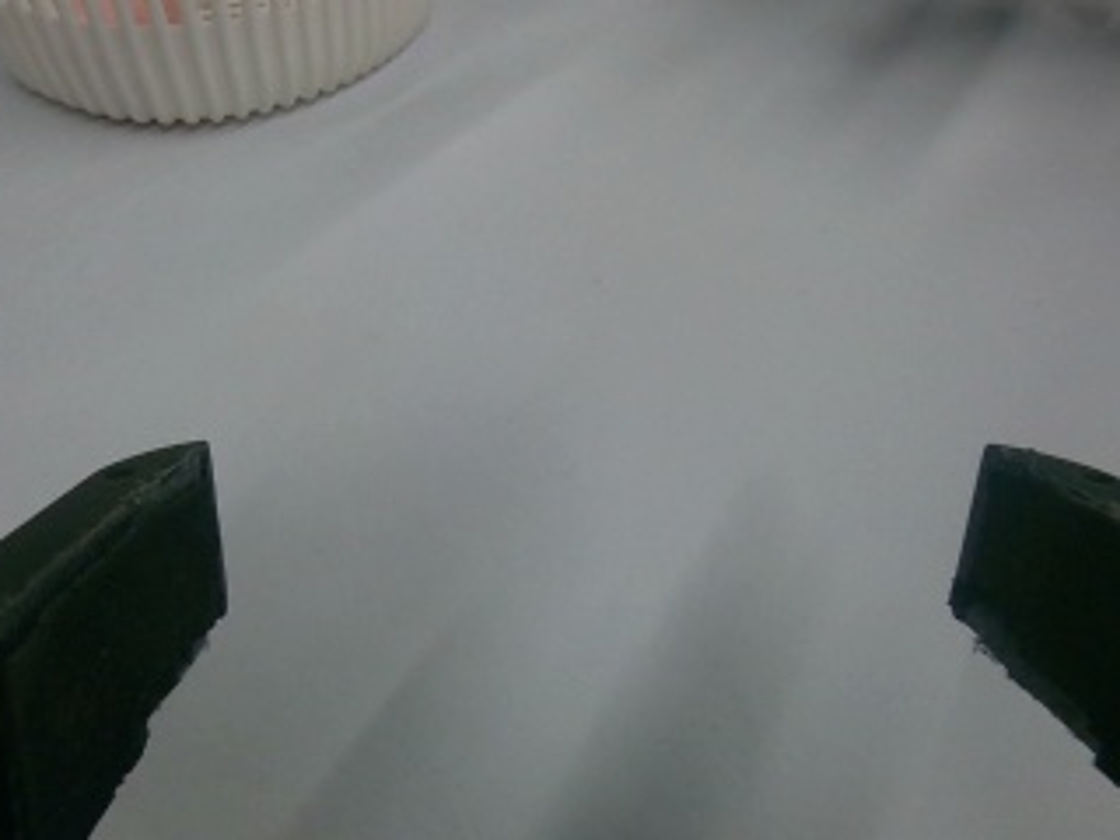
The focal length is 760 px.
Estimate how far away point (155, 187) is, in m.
0.213
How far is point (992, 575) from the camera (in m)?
0.088
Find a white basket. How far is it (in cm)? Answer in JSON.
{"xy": [131, 61], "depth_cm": 20.6}
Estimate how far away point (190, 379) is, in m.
0.171
